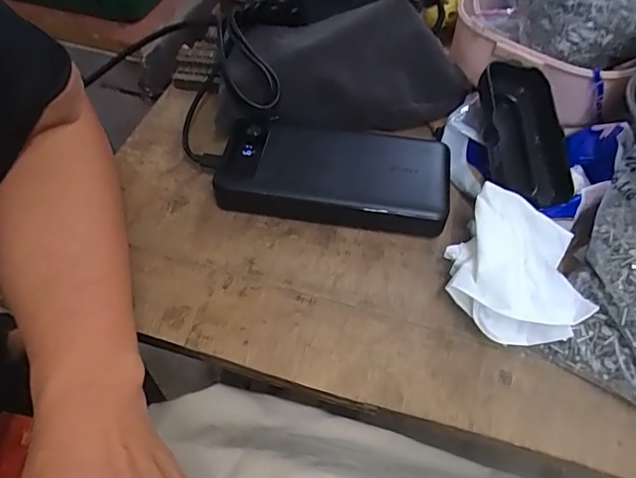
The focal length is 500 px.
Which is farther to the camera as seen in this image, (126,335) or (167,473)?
(126,335)

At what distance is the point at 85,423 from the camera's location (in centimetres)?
22.2

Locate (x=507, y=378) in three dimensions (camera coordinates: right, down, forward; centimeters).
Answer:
(10.7, 7.8, 27.9)

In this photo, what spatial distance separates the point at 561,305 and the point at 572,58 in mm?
195

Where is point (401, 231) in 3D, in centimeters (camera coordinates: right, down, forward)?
(5.6, -0.5, 33.1)

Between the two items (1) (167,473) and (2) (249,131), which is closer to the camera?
(1) (167,473)

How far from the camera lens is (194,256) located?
12.60 inches

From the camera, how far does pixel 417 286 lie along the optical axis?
313 millimetres

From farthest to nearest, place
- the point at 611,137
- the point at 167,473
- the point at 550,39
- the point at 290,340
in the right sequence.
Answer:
the point at 550,39 → the point at 611,137 → the point at 290,340 → the point at 167,473

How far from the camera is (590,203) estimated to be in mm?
303

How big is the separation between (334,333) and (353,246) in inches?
2.53

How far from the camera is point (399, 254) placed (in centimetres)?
32.8

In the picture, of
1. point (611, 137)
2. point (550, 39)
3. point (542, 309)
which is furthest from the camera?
point (550, 39)

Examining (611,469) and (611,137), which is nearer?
(611,469)

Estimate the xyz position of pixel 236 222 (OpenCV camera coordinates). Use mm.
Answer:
(-55, -11, 337)

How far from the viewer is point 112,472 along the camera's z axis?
21.5 centimetres

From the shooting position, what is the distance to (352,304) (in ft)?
0.995

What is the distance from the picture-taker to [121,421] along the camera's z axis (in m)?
0.233

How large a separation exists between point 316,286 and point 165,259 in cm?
9.9

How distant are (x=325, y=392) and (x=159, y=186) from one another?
7.45 inches

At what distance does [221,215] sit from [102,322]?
4.49 inches

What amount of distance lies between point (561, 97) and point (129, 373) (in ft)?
1.137

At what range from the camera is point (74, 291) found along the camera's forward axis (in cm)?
24.8
